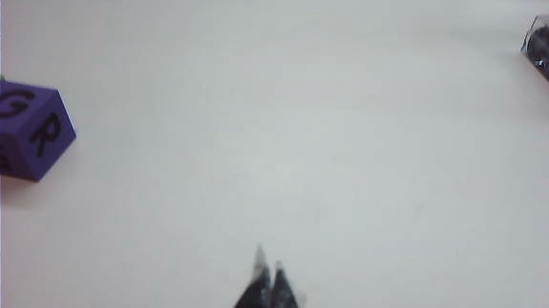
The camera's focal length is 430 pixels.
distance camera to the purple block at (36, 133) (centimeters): 31.8
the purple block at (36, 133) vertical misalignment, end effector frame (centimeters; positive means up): -10.0
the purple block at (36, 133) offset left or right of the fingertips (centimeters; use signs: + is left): 19.5
